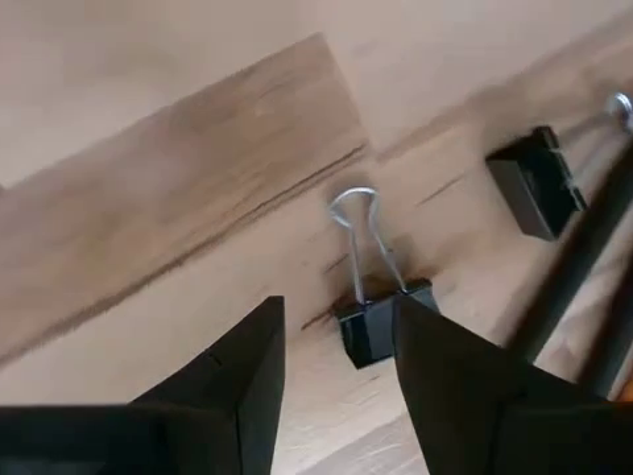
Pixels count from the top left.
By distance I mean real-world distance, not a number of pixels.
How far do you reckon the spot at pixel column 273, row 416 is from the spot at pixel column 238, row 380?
27 mm

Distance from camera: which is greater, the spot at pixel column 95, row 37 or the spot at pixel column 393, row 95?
the spot at pixel column 393, row 95

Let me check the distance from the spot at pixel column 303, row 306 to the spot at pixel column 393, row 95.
73 mm

